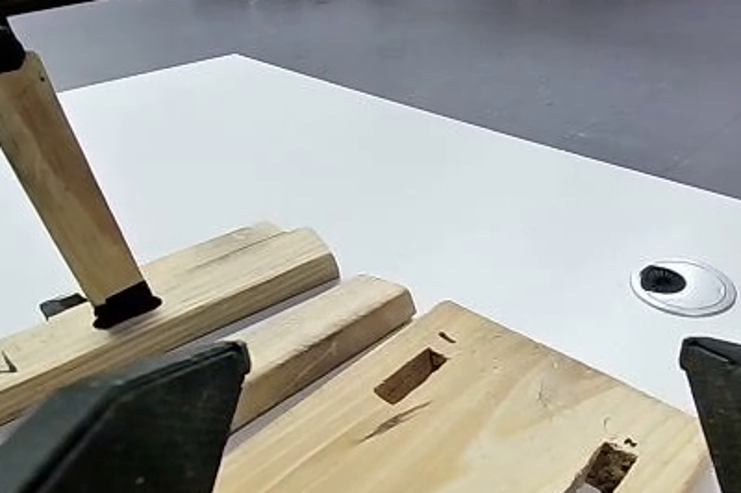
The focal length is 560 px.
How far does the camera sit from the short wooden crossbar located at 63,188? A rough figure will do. around 9 in
